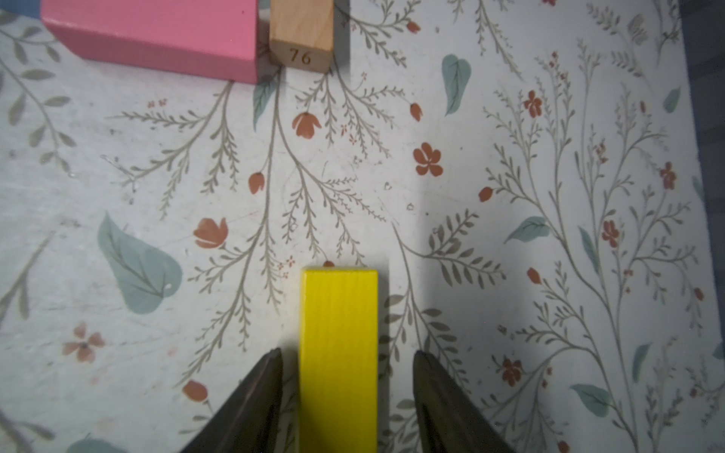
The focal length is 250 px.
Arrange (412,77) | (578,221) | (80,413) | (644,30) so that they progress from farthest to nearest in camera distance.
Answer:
1. (644,30)
2. (578,221)
3. (412,77)
4. (80,413)

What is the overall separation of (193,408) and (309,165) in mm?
94

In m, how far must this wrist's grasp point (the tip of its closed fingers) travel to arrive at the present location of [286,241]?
0.05

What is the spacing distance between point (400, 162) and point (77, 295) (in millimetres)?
130

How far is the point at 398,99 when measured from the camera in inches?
4.92

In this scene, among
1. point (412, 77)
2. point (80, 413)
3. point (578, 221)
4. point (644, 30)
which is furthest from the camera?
point (644, 30)

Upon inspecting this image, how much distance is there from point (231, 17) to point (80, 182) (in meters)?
0.07

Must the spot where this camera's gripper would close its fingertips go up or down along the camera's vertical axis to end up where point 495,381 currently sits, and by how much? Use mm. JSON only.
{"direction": "down", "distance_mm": 23}

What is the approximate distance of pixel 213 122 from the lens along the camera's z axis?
10.0cm

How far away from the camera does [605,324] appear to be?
5.93 inches

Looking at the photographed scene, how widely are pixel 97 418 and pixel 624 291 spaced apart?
264 millimetres

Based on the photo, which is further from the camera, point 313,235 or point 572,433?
point 572,433

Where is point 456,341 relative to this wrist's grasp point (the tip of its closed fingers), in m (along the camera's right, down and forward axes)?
(0.050, 0.003, 0.026)

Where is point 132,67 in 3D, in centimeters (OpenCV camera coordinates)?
(-8.1, -5.4, 9.4)

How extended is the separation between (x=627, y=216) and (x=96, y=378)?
28.1 cm

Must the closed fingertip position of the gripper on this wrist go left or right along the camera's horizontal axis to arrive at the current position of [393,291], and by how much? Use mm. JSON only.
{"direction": "right", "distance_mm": 18}

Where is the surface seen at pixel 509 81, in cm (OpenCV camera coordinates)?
(9.2, -7.6, 14.7)

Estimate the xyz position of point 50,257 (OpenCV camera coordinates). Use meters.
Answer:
(-0.098, 0.011, 0.082)

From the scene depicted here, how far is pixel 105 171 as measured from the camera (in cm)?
8.9

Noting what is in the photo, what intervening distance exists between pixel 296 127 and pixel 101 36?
6.5cm

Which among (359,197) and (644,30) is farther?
(644,30)

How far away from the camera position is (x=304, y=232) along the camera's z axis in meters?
0.11

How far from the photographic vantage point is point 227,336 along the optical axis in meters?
0.09

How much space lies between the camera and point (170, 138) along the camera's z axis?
0.313 ft

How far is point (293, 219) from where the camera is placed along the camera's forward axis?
0.346 feet

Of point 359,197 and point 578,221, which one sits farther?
point 578,221

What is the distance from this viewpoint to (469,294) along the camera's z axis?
126 mm
